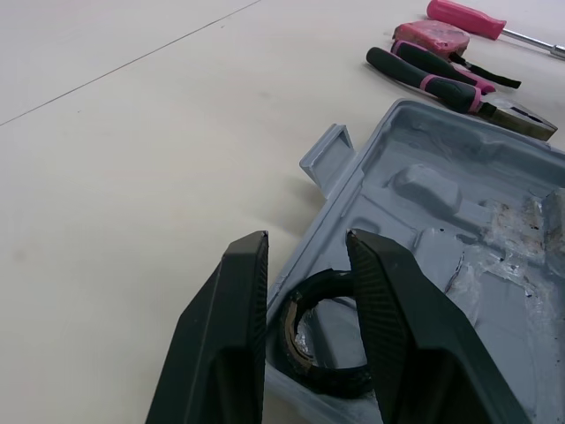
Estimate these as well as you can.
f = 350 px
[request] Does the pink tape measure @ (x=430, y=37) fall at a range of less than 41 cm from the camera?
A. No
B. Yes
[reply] B
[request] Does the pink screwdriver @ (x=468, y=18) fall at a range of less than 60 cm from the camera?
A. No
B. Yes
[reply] B
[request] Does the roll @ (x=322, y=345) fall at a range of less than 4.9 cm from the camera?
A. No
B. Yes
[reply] A
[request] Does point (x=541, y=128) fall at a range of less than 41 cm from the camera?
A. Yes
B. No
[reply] A
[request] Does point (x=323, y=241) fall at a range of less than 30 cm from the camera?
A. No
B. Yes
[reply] B
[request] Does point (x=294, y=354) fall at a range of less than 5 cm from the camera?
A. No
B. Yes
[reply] A
